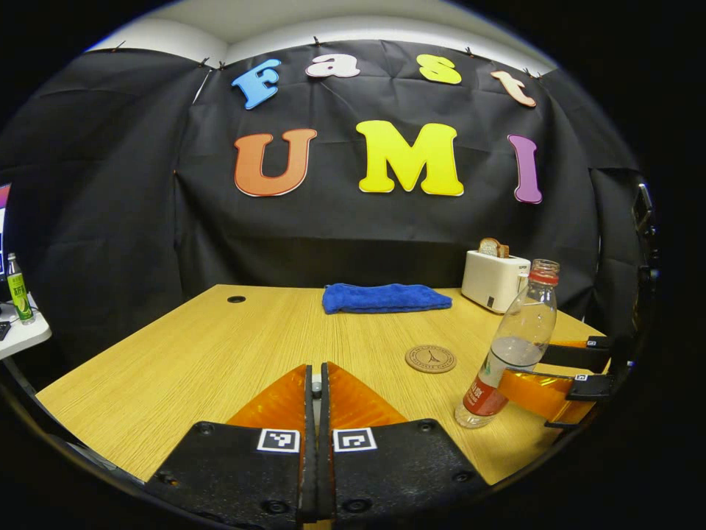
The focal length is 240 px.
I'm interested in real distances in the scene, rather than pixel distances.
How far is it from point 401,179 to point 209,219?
2.270ft

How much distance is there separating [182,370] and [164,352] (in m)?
0.071

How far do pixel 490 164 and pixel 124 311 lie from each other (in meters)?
1.384

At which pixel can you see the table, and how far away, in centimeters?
(203, 353), 30.4 centimeters

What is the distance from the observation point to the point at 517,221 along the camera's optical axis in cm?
66.2

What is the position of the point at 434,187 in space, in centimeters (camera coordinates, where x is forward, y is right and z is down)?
(68.3, 26.6, -27.8)

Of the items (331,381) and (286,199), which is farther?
(286,199)

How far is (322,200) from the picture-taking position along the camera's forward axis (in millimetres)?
722

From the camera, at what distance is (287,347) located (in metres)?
0.376

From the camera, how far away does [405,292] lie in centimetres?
65.2

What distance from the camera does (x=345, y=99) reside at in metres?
0.678

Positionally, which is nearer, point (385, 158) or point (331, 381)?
point (331, 381)

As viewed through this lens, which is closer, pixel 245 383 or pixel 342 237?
pixel 245 383

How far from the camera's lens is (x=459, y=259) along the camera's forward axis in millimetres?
721

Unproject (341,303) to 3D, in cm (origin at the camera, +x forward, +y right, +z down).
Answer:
(56.9, -2.7, 10.8)

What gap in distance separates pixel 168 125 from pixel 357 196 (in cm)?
86.5

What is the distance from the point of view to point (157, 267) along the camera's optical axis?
2.082ft

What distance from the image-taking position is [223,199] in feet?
2.364
